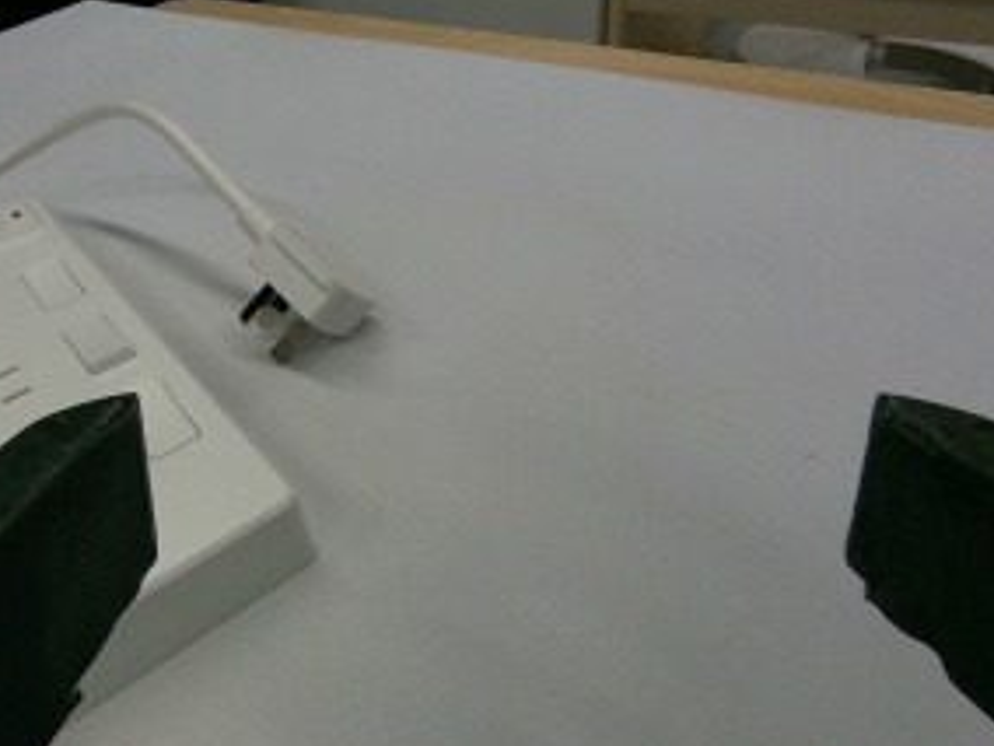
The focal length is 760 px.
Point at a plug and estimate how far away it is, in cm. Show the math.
Location: (309, 306)
Edge pixels: (252, 252), (339, 339)
Size in the image = sqrt((339 - 252)^2 + (339 - 252)^2) = 123 px
Real size ≈ 3.9 cm
Depth = focal length * real size / size in the image = 760 * 3.9 / 123 = 24.1 cm
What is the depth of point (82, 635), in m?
0.074
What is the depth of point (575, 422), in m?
0.224
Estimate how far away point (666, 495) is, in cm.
20.1
